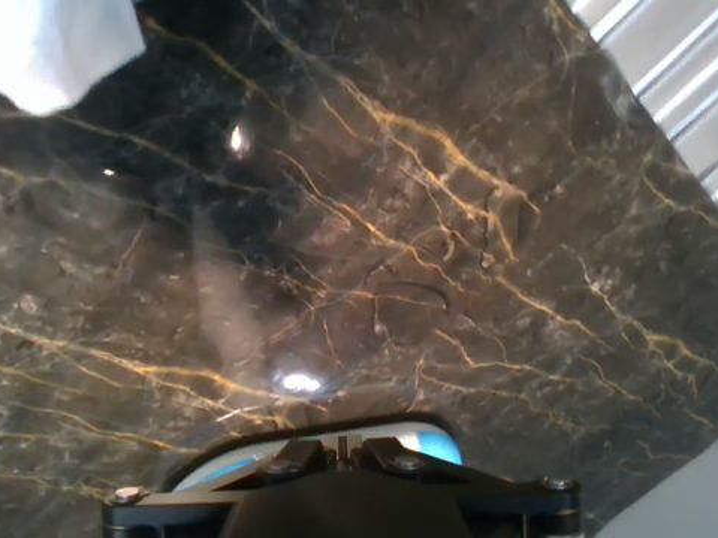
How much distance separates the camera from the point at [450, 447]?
~38.7 cm.
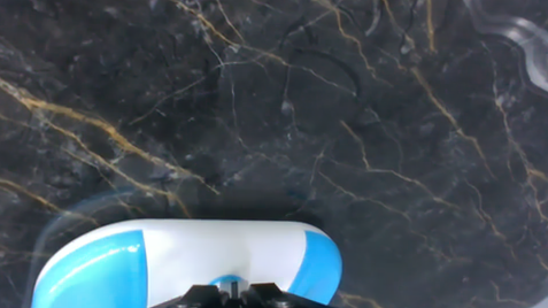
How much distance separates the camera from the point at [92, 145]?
~21.4 cm.
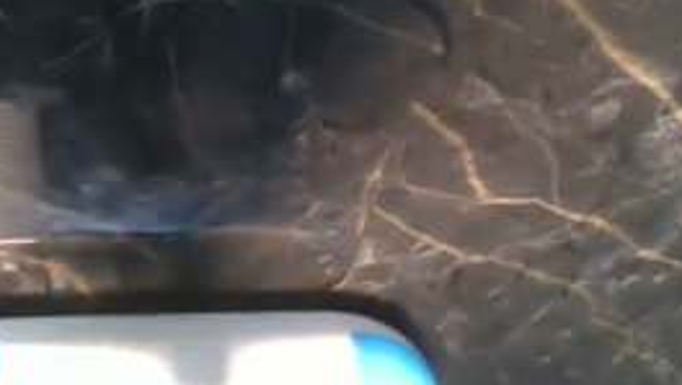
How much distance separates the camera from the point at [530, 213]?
~30.8 cm.
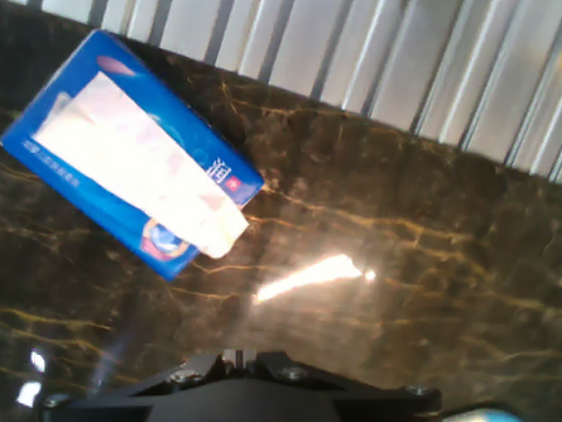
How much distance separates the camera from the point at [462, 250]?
~45.2 cm.
